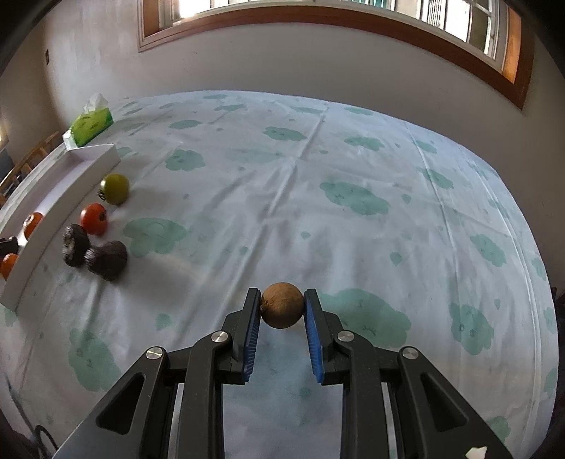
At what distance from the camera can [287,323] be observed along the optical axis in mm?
109

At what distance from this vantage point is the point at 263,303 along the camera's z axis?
4.34 inches

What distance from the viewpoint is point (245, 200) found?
19.3 cm

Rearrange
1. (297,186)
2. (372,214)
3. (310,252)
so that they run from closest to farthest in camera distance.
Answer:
(310,252)
(372,214)
(297,186)

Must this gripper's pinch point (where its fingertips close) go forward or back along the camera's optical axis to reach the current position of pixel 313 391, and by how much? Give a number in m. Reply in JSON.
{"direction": "back", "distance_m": 0.029}

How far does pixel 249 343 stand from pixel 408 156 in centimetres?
33.0

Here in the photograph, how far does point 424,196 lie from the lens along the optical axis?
0.213 meters

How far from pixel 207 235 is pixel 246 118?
254 millimetres

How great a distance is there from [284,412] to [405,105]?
74.0 cm

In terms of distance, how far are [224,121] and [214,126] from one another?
2.1cm

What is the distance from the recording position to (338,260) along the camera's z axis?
6.17 inches

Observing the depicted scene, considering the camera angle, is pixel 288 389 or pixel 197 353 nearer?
pixel 197 353

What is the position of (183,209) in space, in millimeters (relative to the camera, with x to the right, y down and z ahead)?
(-90, -28, 185)

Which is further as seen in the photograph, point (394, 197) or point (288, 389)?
point (394, 197)

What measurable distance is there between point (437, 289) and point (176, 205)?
243 millimetres

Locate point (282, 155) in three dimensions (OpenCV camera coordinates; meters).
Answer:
(0.002, -0.099, 0.244)

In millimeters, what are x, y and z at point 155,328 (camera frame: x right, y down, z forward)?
(-83, 59, 118)

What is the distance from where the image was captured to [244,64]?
1.824 ft

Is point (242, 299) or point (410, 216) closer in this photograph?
point (242, 299)

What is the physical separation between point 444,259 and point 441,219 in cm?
6.0

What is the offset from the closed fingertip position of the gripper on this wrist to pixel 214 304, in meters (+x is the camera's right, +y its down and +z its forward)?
(-0.044, 0.006, 0.003)

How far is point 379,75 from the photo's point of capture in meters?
0.455

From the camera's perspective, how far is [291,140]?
0.271 meters

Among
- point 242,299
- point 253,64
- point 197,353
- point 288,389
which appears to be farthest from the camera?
point 253,64

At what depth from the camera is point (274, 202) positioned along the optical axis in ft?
0.634

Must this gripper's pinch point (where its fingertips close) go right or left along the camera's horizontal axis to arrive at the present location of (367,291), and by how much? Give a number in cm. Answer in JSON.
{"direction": "right", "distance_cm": 5.9}

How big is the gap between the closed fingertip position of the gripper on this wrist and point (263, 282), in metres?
0.021
